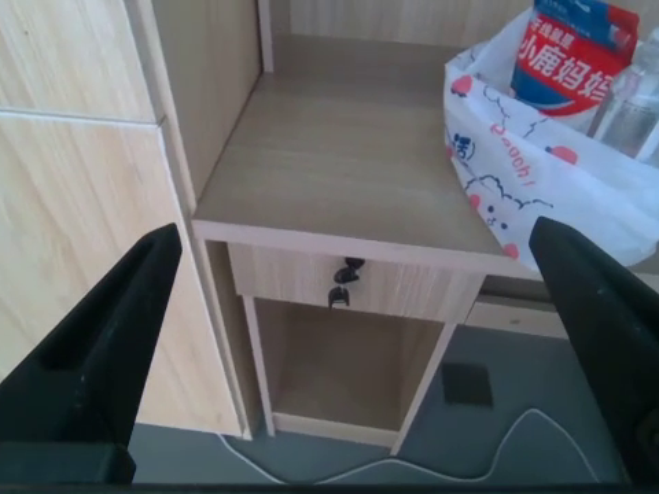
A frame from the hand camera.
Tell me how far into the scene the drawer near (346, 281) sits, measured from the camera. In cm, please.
47.6 cm.
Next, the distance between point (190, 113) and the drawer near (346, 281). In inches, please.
8.9 in.
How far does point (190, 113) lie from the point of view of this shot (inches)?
16.5 in.
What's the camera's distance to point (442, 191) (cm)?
49.4 cm.
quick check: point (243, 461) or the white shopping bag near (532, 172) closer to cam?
The white shopping bag near (532, 172).
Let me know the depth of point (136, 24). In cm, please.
32.2 cm.
